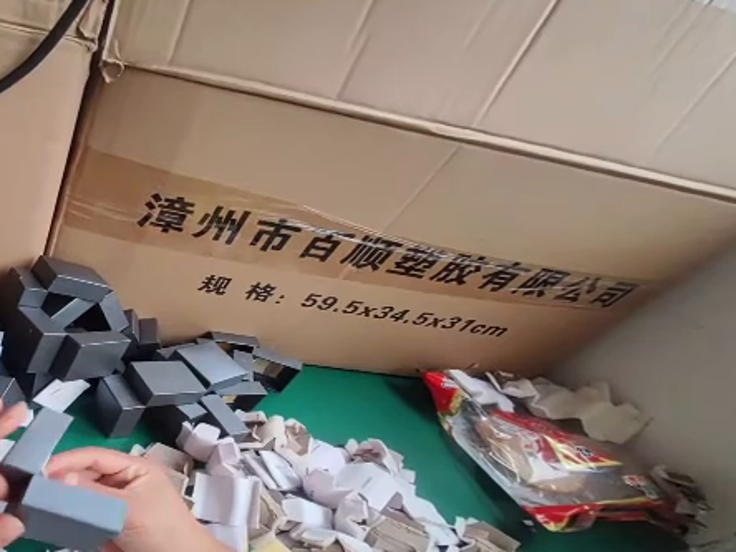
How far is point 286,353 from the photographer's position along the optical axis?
54.6 cm

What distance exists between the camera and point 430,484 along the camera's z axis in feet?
1.741

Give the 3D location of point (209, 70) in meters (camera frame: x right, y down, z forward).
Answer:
(-0.093, -0.166, 0.342)

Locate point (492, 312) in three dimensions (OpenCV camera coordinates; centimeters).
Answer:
(11.0, 5.0, 62.2)

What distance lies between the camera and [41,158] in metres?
0.326

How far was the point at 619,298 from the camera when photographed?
668 mm

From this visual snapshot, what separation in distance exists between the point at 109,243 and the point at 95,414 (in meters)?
0.186

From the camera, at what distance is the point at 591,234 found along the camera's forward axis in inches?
22.52

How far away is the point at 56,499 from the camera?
0.193 meters

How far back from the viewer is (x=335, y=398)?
586 millimetres

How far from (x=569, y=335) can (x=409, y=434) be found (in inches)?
8.84

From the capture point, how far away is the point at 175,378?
38.7 centimetres

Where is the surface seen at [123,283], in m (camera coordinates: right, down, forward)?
(-0.198, 0.001, 0.435)

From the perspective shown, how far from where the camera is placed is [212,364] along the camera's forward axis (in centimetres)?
42.2
